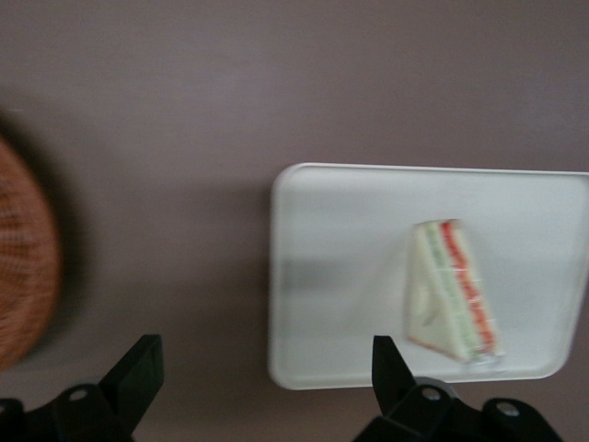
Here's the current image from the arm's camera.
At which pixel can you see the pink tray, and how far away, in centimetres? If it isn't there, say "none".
none
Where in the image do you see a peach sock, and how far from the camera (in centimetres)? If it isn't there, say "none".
none
